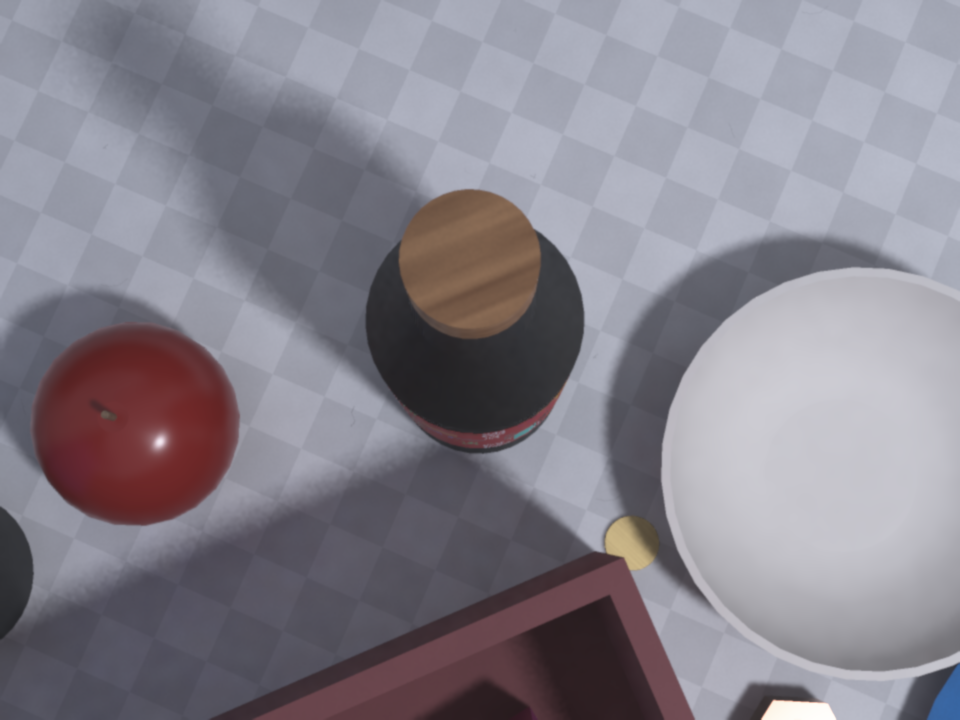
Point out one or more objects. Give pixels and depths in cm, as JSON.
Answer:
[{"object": "bowl", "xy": [827, 473], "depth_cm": 53.8}, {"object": "bottle", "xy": [475, 322], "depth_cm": 31.6}]

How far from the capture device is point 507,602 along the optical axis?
17.67 inches

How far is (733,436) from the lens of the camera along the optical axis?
21.12 inches

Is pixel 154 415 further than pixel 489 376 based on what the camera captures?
Yes

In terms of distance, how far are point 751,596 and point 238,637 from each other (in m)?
0.182

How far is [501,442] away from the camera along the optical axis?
1.604 ft

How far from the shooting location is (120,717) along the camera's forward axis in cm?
53.5

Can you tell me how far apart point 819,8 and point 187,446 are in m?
0.283

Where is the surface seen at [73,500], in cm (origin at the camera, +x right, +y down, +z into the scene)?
(-13.4, 4.6, 49.7)

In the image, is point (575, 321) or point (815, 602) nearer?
point (575, 321)

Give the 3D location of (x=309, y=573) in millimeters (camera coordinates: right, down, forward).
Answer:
(-61, 77, 540)

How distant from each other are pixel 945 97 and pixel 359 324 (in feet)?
0.764

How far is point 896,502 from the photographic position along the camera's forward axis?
53.7 cm

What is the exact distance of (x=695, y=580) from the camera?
496 mm

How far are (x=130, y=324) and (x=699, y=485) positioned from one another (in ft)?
0.666

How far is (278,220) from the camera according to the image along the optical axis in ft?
1.819

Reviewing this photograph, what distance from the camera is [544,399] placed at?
40.5cm

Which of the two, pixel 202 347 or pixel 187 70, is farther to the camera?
pixel 187 70
